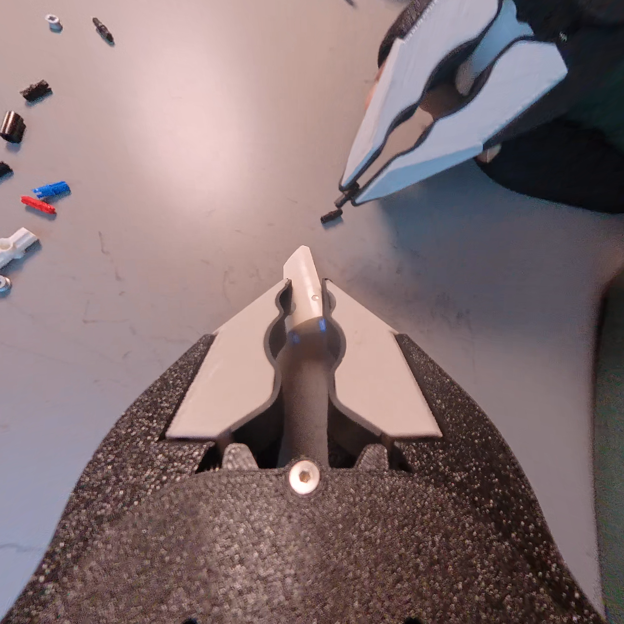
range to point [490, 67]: 4.6 inches
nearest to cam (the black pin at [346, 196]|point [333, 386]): point [333, 386]
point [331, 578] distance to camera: 1.6 inches
